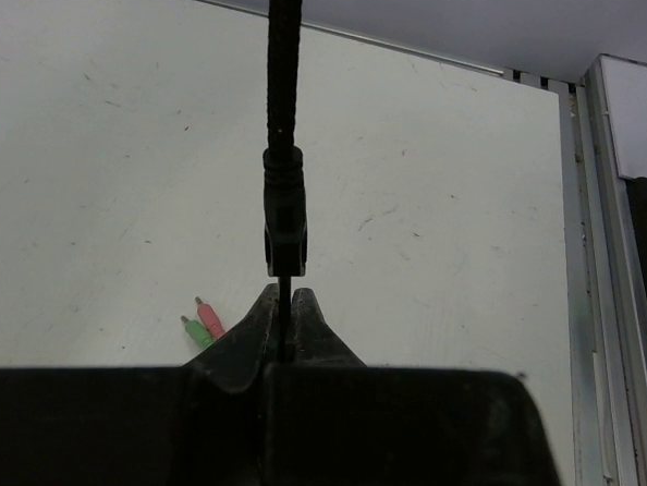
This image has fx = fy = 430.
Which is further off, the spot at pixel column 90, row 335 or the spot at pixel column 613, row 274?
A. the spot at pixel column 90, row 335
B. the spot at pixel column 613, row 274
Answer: B.
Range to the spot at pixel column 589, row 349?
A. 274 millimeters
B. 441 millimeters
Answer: A.
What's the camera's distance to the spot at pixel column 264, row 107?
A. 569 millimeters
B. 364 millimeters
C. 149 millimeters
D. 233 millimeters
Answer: B.
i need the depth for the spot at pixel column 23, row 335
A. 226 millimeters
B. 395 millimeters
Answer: A.
